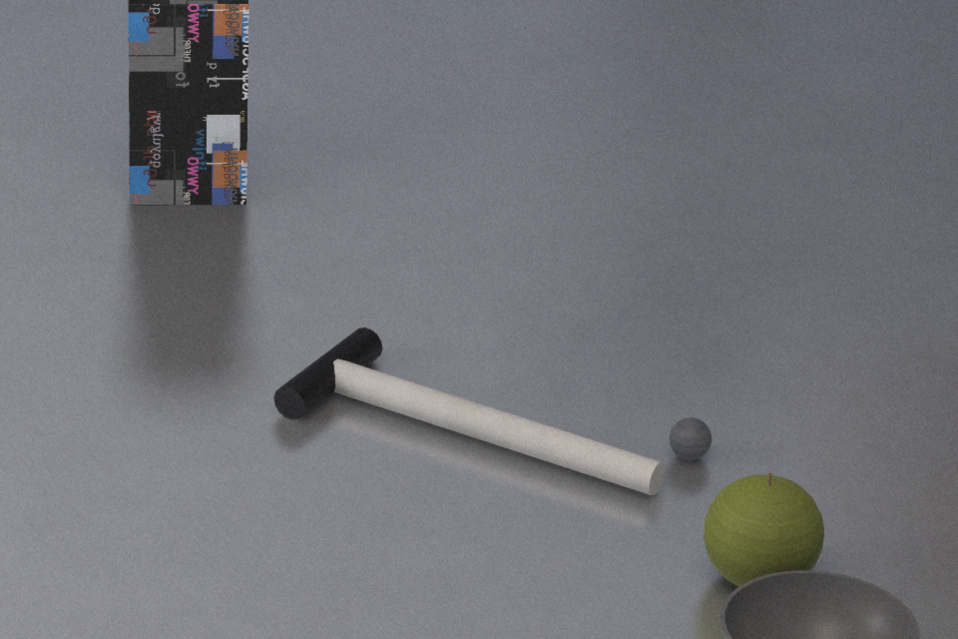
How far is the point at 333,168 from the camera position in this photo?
8.985ft

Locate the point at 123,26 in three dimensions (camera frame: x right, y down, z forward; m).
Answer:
(-0.330, -0.272, 2.987)

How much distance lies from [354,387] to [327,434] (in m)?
0.05

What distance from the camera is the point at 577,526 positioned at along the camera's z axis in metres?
2.25

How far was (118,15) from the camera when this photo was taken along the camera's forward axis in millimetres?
3009

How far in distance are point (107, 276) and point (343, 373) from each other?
0.877ft

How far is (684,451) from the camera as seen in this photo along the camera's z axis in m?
2.32

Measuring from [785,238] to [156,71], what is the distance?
0.54m

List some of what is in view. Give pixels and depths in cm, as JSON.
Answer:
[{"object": "ball", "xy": [690, 438], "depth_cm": 231.4}, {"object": "hammer", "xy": [457, 414], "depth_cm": 233.7}]

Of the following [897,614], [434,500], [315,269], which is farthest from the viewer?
[315,269]

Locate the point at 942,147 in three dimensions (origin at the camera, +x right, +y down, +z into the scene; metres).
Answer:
(0.408, -0.152, 2.832)

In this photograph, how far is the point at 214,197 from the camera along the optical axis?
2662 mm

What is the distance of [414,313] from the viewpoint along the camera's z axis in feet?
8.25

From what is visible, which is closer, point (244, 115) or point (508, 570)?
point (508, 570)

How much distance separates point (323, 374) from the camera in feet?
7.78

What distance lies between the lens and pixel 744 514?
2144 millimetres

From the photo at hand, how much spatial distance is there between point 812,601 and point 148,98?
77.9cm

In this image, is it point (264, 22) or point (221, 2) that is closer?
point (221, 2)
